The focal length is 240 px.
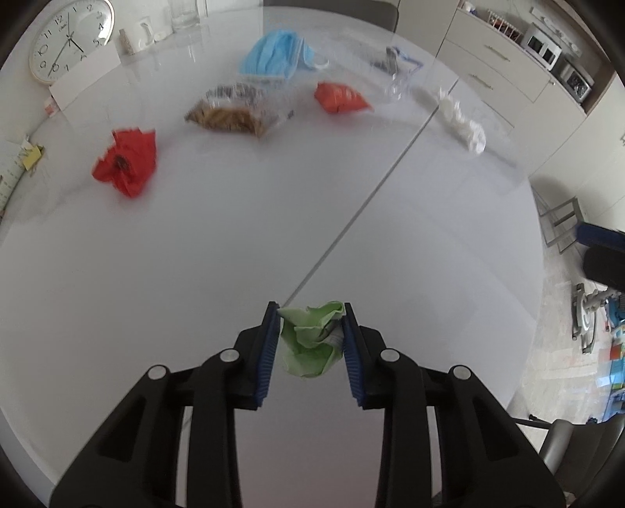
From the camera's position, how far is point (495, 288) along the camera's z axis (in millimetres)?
180

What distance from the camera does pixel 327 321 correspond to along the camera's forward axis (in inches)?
4.09

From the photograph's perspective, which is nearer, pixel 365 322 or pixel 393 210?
pixel 365 322

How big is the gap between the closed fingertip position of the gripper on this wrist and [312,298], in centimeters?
3.4

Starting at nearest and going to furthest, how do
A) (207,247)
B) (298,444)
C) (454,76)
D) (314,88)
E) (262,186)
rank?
(298,444), (207,247), (262,186), (314,88), (454,76)

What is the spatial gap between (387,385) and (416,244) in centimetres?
14.5

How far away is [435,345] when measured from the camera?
15.8 centimetres

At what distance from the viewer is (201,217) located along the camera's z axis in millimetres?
179

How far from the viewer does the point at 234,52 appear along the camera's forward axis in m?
0.292

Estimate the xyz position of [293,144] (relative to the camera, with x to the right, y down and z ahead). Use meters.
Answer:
(-0.014, -0.104, 0.212)

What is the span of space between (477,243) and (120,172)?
344 millimetres

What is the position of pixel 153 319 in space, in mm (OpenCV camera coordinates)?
(-114, 48, 147)

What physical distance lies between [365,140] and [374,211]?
0.283 ft

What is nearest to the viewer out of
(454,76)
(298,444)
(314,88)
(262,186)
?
(298,444)

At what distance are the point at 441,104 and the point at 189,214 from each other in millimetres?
346

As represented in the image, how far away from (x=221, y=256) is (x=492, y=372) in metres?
0.256

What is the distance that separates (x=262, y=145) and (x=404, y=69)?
0.922ft

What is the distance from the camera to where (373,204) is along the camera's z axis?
19.6 cm

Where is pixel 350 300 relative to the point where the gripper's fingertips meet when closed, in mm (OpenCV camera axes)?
(30, -2, 36)

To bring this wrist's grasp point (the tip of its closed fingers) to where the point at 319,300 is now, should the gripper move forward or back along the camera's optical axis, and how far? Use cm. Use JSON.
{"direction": "forward", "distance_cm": 3.4}

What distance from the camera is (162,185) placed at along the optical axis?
186 mm

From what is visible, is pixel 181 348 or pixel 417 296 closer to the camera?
pixel 181 348

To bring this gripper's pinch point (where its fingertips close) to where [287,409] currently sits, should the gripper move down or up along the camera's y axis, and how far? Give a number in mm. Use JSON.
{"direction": "down", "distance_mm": 68}

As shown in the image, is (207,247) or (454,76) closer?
(207,247)

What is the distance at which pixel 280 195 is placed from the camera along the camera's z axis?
0.191 metres

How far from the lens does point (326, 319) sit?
104 millimetres

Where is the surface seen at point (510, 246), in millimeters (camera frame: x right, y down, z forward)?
(227, -9, 199)
